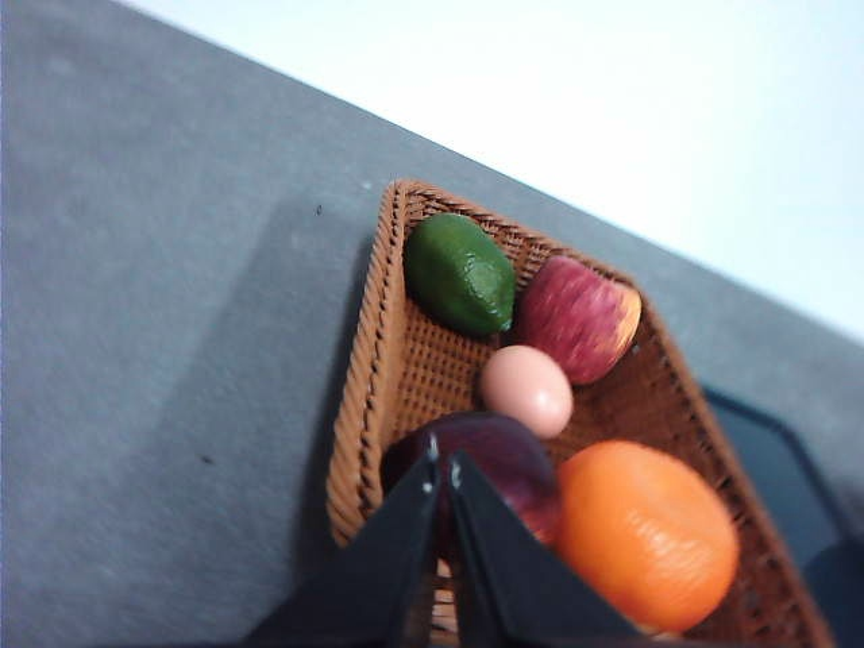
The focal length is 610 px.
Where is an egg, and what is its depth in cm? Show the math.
Location: (523, 384)
Edges: (487, 364), (571, 412)
Span in the image = sqrt((571 - 487)**2 + (412 - 364)**2) = 97 px
Actual span ~ 4.9 cm
Distance from the camera = focal length * actual span / span in the image = 610 * 4.9 / 97 = 30.8 cm
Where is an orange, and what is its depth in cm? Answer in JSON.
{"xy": [645, 533], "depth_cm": 22.4}
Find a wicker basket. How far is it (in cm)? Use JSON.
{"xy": [412, 370], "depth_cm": 32.9}
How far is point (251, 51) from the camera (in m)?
0.64
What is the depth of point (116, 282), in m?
0.30
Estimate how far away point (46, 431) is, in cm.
22.2
